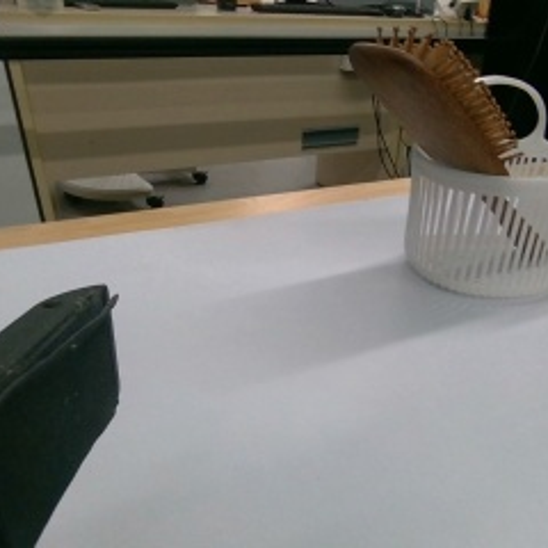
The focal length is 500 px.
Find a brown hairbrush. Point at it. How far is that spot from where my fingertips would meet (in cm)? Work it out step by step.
Where the fingertips would meet: pixel (335, 307), depth ~ 11.4 cm
Brown hairbrush: pixel (418, 74), depth ~ 26.3 cm
Forward = object depth - fingertip depth = 26.3 - 11.4 = 14.9 cm
Right of the fingertips ~ 5.7 cm
Down from the fingertips ~ -11.4 cm
Total distance = sqrt(forward**2 + right**2 + down**2) = sqrt(14.9**2 + 5.7**2 + (-11.4)**2) = 19.6 cm
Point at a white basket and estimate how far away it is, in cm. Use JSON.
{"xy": [496, 227], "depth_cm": 33.2}
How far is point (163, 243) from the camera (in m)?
0.421
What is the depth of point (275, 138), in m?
1.582
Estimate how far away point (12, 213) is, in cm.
133.5
